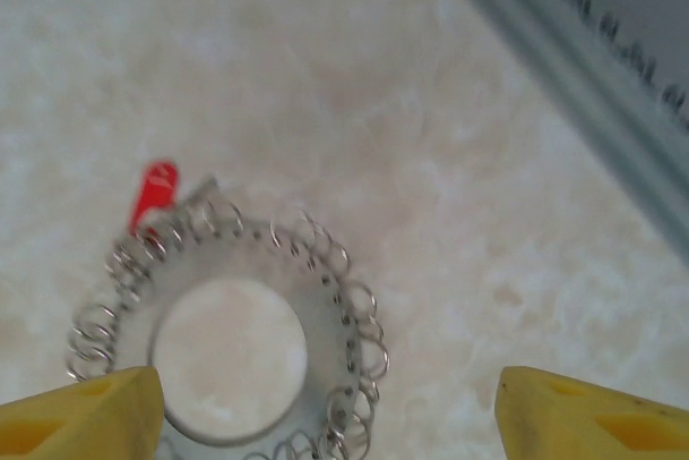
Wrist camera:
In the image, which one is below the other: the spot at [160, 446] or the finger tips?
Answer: The spot at [160, 446]
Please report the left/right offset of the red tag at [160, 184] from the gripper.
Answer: Left by 98 millimeters
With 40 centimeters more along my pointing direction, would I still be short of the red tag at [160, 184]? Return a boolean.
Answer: False
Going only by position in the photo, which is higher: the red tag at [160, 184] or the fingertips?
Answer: The red tag at [160, 184]
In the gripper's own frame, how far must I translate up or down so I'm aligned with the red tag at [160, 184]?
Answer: Down by 23 millimeters
